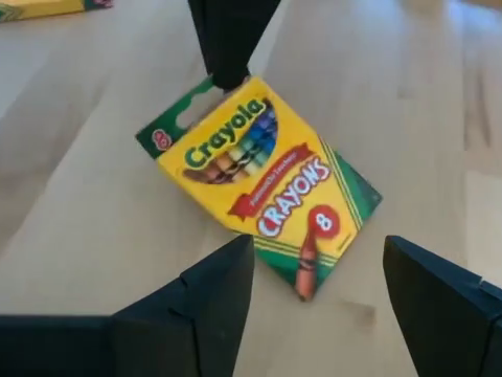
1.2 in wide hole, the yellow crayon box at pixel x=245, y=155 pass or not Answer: no
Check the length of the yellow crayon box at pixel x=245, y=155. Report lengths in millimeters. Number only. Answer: 111
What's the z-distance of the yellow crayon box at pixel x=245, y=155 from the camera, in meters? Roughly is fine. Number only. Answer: 0.17
